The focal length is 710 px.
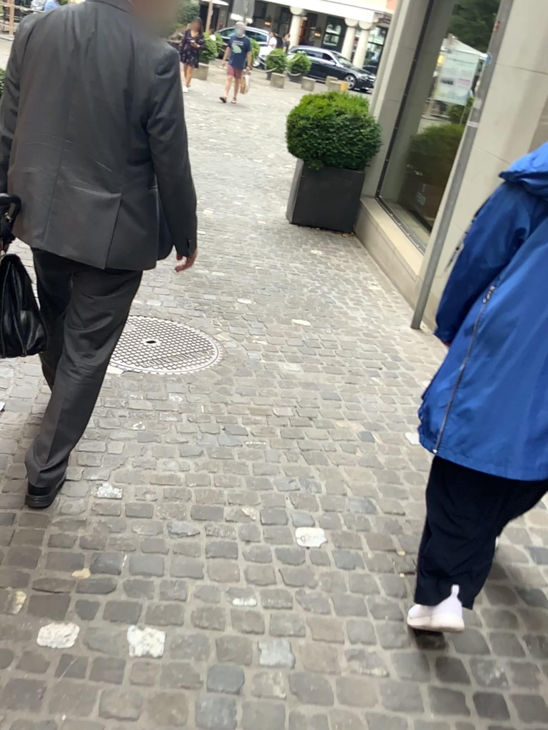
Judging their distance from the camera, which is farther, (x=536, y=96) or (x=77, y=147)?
(x=536, y=96)

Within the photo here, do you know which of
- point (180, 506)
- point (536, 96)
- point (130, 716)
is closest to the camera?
point (130, 716)

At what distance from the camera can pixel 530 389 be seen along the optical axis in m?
1.62

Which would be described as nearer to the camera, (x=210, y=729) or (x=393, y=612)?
(x=210, y=729)

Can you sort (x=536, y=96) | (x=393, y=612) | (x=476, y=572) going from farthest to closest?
(x=536, y=96)
(x=393, y=612)
(x=476, y=572)

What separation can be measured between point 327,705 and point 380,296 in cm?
350

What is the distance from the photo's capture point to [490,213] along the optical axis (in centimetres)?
176

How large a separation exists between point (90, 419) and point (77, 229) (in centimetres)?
96

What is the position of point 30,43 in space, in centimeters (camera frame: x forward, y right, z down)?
(184, -65, -85)

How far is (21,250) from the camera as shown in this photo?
2010 millimetres

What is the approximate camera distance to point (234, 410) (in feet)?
9.77

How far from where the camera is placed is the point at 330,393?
10.8 ft

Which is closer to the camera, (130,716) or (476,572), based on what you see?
(130,716)

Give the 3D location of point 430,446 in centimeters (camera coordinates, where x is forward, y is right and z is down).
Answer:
(182, 40, 21)

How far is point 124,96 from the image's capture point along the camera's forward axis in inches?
72.3

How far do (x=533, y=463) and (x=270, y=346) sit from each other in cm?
215

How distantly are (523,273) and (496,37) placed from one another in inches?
113

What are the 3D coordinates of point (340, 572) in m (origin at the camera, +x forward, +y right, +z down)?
(2.12, 0.20, 0.62)

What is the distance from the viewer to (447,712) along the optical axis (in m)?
1.72

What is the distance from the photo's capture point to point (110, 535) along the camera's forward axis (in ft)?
6.90

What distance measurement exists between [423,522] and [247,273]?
3211mm

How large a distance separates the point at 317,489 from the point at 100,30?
1610mm

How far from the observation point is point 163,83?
188cm
